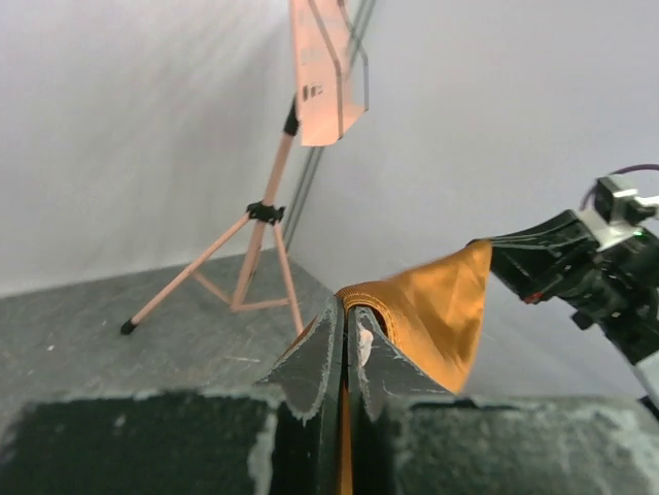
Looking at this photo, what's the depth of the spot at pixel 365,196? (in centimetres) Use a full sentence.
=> Looking through the camera, the spot at pixel 365,196 is about 112.0 centimetres away.
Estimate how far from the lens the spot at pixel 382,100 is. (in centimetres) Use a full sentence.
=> The range from the camera to the spot at pixel 382,100 is 104.9 centimetres.
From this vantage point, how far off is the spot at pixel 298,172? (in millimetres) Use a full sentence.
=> From the viewpoint of this photo, the spot at pixel 298,172 is 1214 millimetres away.
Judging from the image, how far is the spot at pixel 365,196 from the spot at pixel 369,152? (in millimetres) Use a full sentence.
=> Measured in 3D, the distance from the spot at pixel 365,196 to the spot at pixel 369,152 is 110 millimetres.
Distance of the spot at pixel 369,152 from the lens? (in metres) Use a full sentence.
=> The spot at pixel 369,152 sits 1.096 metres from the camera.
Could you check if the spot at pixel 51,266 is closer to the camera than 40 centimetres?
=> no
